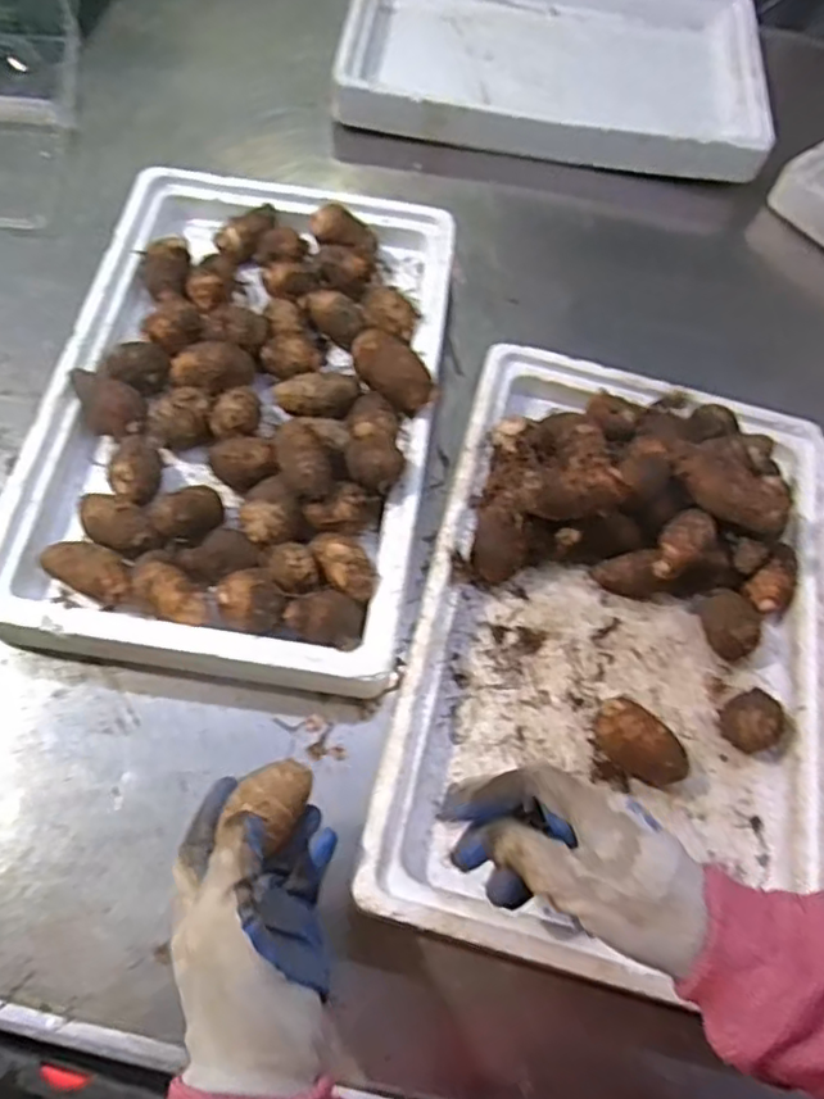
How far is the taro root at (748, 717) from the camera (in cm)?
54.3
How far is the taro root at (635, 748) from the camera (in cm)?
53.0
